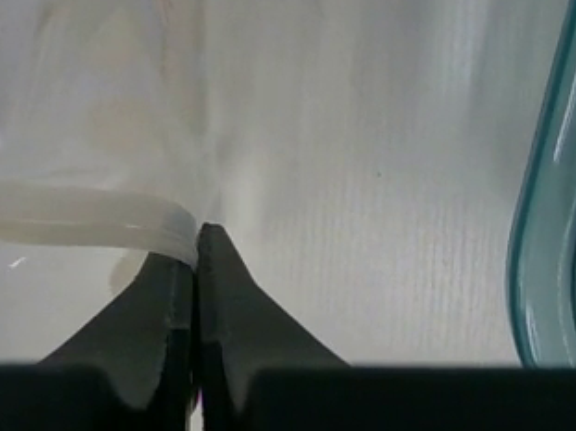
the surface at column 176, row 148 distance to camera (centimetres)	27.4
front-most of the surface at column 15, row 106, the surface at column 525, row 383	surface at column 525, row 383
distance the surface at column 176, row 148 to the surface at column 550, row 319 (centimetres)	14.6
